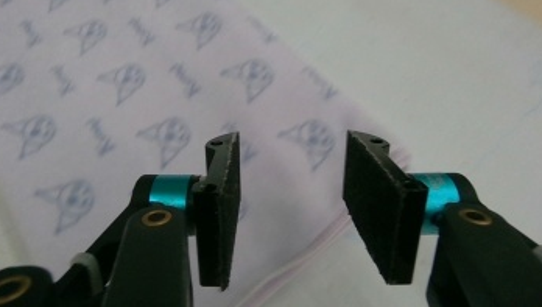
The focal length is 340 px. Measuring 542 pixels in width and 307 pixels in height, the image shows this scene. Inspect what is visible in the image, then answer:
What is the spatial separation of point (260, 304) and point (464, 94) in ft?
0.56

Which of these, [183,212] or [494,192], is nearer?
[183,212]

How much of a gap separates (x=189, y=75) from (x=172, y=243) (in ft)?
0.58

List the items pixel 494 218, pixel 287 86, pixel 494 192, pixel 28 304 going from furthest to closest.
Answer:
pixel 287 86
pixel 494 192
pixel 494 218
pixel 28 304

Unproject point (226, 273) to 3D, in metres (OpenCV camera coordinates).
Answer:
(-0.011, 0.029, 0.081)

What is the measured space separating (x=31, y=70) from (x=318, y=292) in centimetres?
23.5

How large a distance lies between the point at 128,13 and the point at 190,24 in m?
0.05

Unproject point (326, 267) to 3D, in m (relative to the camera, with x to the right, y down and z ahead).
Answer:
(0.027, 0.056, 0.170)

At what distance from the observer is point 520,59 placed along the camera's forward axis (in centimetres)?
22.2

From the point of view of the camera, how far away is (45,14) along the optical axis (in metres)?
0.25

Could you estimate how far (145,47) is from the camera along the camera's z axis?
9.17 inches

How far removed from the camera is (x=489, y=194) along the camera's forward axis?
184 millimetres

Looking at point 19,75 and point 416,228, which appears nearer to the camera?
point 416,228

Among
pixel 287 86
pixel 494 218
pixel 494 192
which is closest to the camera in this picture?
pixel 494 218

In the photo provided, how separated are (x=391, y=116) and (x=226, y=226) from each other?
0.515ft

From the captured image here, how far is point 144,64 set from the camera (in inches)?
8.91

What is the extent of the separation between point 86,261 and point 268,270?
4.63 inches

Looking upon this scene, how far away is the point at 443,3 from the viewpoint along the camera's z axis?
9.64 inches

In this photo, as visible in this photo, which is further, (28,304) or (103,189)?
(103,189)

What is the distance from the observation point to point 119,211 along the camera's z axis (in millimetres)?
179

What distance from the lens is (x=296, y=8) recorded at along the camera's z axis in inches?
9.66

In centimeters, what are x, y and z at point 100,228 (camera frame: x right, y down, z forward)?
(-9.0, 3.9, 17.5)

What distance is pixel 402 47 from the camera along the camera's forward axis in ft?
0.75
